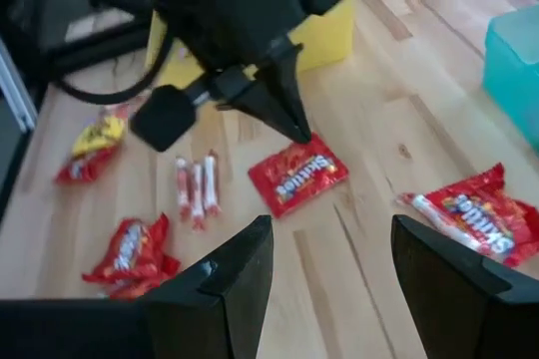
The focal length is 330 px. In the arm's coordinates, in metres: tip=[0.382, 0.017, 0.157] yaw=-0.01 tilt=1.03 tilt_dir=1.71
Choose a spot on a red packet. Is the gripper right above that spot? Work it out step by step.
Red packet: pixel (298, 173)
Spot straight below the gripper: (377, 335)
Error right in the picture ≈ -0.057 m
Error up in the picture ≈ 0.145 m
Picture right, in the arm's axes = (cos(yaw), sin(yaw)) = (cos(-0.01), sin(-0.01)) = (1.000, -0.010)
Picture up, in the arm's axes = (-sin(yaw), cos(yaw)) = (0.010, 1.000)
Move = error right · picture right + error up · picture up = -0.057 · (1.000, -0.010) + 0.145 · (0.010, 1.000) = (-0.056, 0.146) m
Goal = tip + move = (0.382, 0.017) + (-0.056, 0.146) = (0.326, 0.163) m
Length of the move = √((-0.056)² + 0.146²) = 0.156 m
Lined up (within 0.02 m)? 0.156 ≥ 0.02, so no
